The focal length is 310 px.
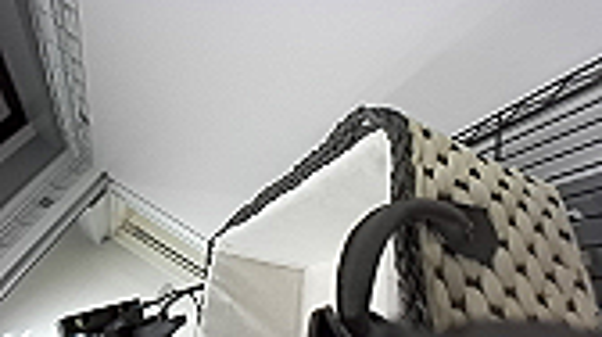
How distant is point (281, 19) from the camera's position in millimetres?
555

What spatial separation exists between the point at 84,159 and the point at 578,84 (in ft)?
5.39

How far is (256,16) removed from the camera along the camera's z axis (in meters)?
0.57

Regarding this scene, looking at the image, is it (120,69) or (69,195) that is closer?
(120,69)

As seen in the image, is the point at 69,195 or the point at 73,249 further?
the point at 73,249

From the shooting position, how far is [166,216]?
1538mm

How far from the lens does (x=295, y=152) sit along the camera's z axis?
80.1 cm

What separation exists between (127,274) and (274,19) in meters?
2.51

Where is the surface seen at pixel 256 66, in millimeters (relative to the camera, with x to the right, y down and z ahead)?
(-75, -219, 653)

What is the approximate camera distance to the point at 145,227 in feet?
8.17

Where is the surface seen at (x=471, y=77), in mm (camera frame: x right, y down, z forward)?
(280, -147, 488)

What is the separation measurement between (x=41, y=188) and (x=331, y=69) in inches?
52.72

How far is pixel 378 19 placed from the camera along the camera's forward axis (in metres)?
0.49

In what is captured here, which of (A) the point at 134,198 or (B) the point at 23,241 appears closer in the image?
(B) the point at 23,241

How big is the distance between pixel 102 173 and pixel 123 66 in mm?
806

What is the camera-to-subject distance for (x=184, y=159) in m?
1.06

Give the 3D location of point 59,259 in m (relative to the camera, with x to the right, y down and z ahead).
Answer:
(-1.703, 0.648, 2.272)

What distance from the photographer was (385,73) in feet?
1.78

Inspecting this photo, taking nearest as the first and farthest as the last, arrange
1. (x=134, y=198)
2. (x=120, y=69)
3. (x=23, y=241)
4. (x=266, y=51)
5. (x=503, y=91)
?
1. (x=503, y=91)
2. (x=266, y=51)
3. (x=120, y=69)
4. (x=23, y=241)
5. (x=134, y=198)

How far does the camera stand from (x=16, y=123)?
1.33m

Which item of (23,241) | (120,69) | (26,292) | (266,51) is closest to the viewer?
(266,51)

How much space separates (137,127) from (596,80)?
1.10 m

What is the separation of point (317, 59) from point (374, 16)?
13.0cm
